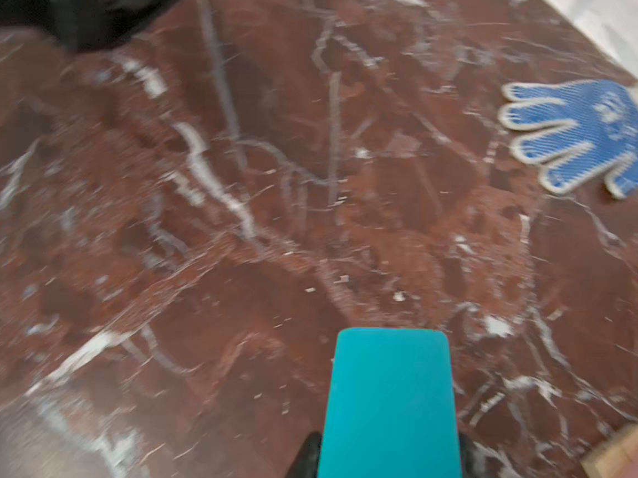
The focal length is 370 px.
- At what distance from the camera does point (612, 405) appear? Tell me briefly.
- The depth is 0.242 metres.
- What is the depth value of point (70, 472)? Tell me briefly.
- Estimated at 0.226 metres.
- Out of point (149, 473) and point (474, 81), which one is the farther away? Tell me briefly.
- Point (474, 81) is deeper.
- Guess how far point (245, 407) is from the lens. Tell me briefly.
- Roughly 0.240 metres.
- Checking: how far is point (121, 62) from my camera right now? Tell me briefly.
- That's 0.350 metres.
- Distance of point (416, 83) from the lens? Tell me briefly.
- Estimated at 0.364 metres.
